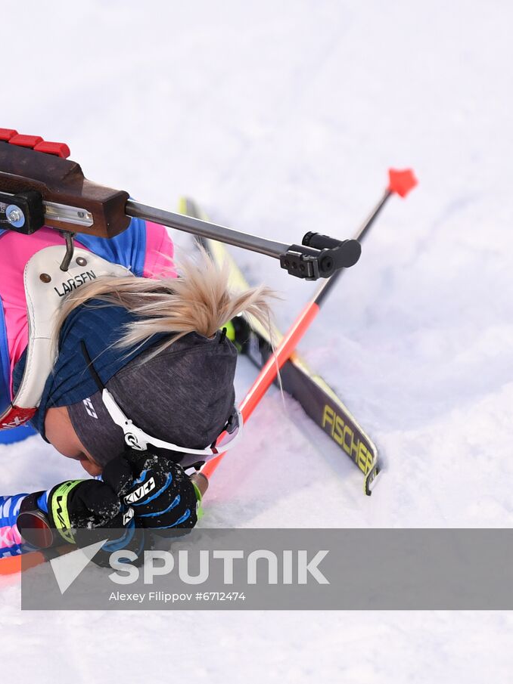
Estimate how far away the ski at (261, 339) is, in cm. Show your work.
Opposite edges: (180, 208), (377, 474)
Actual size ≈ 41.9 cm
Size in pixels = sqrt((377 - 180)^2 + (474 - 208)^2) = 331 px
Focal length ≈ 8630 px
Depth = focal length * actual size / size in pixels = 8630 * 41.9 / 331 = 1092.4 cm
